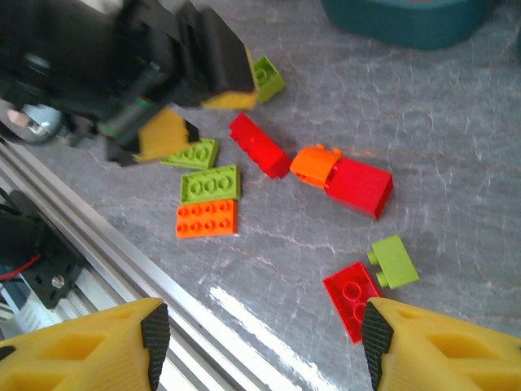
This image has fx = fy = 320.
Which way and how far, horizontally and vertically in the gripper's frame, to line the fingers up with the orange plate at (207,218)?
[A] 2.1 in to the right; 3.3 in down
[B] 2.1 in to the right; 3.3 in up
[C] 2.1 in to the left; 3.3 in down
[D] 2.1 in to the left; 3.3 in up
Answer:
[C]
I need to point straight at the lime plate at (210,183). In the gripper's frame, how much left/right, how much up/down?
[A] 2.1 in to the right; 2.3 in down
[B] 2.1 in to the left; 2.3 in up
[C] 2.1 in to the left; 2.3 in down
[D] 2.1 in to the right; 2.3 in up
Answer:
[C]
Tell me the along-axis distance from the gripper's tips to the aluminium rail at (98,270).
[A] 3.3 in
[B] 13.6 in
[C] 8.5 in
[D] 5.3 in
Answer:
[C]
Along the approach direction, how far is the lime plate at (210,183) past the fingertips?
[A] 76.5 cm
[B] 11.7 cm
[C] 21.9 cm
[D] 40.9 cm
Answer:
[C]
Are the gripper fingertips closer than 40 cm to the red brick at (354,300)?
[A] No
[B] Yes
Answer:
[B]
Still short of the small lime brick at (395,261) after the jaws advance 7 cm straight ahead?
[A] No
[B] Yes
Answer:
[B]
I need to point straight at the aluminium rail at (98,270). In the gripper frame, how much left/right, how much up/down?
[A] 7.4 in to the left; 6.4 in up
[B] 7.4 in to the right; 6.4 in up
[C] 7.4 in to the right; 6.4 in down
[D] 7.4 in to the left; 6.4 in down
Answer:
[D]
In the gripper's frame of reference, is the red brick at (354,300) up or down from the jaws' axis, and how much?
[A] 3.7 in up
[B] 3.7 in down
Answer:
[B]
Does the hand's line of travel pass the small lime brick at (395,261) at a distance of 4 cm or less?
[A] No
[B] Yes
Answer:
[A]
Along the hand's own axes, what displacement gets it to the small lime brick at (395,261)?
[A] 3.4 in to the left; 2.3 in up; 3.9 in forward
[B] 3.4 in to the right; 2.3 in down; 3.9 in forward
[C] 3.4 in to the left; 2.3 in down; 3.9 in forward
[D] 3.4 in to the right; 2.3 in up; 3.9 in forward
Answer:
[B]
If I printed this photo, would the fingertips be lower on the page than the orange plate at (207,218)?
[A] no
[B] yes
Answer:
[B]
